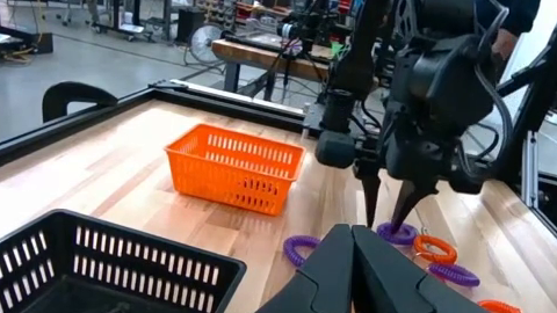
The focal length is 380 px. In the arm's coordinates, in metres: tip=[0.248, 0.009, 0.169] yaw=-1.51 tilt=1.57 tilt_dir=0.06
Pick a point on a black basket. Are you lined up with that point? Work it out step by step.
Black basket: pixel (78, 268)
Spot straight below the gripper: below the picture
Offset right in the picture ≈ -0.174 m
Offset up in the picture ≈ 0.154 m
Picture right, in the arm's axes = (cos(yaw), sin(yaw)) = (cos(-1.51), sin(-1.51)) = (0.061, -0.998)
Picture up, in the arm's axes = (-sin(yaw), cos(yaw)) = (0.998, 0.061)
Move = offset right · picture right + offset up · picture up = -0.174 · (0.061, -0.998) + 0.154 · (0.998, 0.061) = (0.143, 0.183) m
Goal = tip + move = (0.248, 0.009) + (0.143, 0.183) = (0.391, 0.192) m
Distance to move = √(0.143² + 0.183²) = 0.232 m
Lined up (within 0.02 m)? 0.232 ≥ 0.02, so no
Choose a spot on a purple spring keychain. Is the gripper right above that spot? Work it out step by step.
Purple spring keychain: pixel (451, 273)
Spot straight below the gripper: below the picture
Offset right in the picture ≈ 0.161 m
Offset up in the picture ≈ 0.245 m
Picture right, in the arm's axes = (cos(yaw), sin(yaw)) = (cos(-1.51), sin(-1.51)) = (0.061, -0.998)
Picture up, in the arm's axes = (-sin(yaw), cos(yaw)) = (0.998, 0.061)
Move = offset right · picture right + offset up · picture up = 0.161 · (0.061, -0.998) + 0.245 · (0.998, 0.061) = (0.254, -0.146) m
Goal = tip + move = (0.248, 0.009) + (0.254, -0.146) = (0.502, -0.137) m
Distance to move = √(0.254² + (-0.146)²) = 0.293 m
Lined up (within 0.02 m)? 0.293 ≥ 0.02, so no
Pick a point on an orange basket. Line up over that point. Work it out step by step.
Orange basket: pixel (234, 168)
Spot straight below the gripper: below the picture
Offset right in the picture ≈ -0.089 m
Offset up in the picture ≈ 0.300 m
Picture right, in the arm's axes = (cos(yaw), sin(yaw)) = (cos(-1.51), sin(-1.51)) = (0.061, -0.998)
Picture up, in the arm's axes = (-sin(yaw), cos(yaw)) = (0.998, 0.061)
Move = offset right · picture right + offset up · picture up = -0.089 · (0.061, -0.998) + 0.300 · (0.998, 0.061) = (0.294, 0.107) m
Goal = tip + move = (0.248, 0.009) + (0.294, 0.107) = (0.542, 0.116) m
Distance to move = √(0.294² + 0.107²) = 0.313 m
Lined up before the move (within 0.02 m)? 0.313 ≥ 0.02, so no
